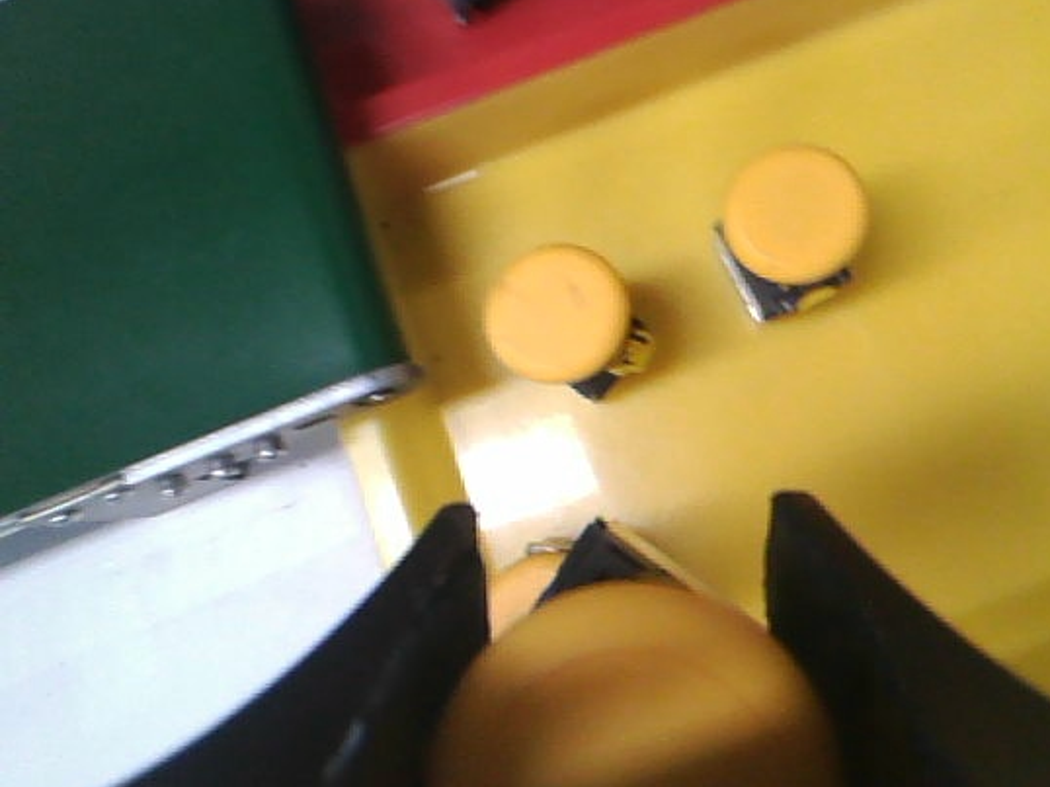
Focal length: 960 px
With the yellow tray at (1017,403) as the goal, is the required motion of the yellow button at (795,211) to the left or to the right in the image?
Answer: Right.
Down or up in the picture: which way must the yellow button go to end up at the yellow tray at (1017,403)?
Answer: Down.
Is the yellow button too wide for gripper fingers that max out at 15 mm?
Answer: Yep.
